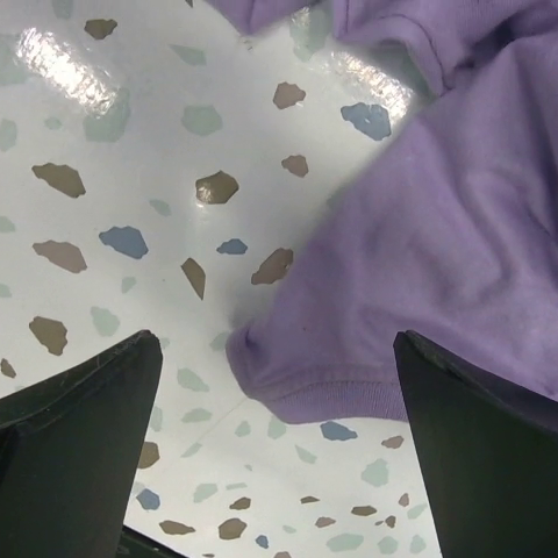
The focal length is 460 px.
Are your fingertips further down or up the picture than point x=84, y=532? In the picture, the fingertips appear further up.
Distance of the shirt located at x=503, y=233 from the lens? It's roughly 158 mm from the lens.
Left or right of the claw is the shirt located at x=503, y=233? Right, that's it.
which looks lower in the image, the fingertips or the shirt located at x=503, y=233 The fingertips are lower in the image.
